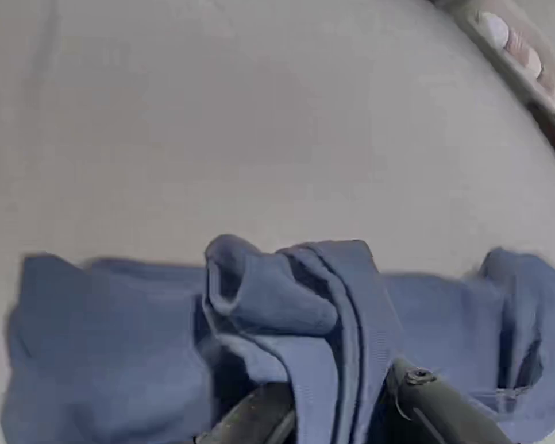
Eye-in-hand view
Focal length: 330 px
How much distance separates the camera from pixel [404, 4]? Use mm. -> About 700 mm.
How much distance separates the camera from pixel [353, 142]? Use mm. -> About 245 mm.
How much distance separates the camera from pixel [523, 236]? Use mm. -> About 294 mm.
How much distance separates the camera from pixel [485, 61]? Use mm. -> About 891 mm.
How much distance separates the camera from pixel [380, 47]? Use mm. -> About 399 mm.
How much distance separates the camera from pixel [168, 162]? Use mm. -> About 169 mm.
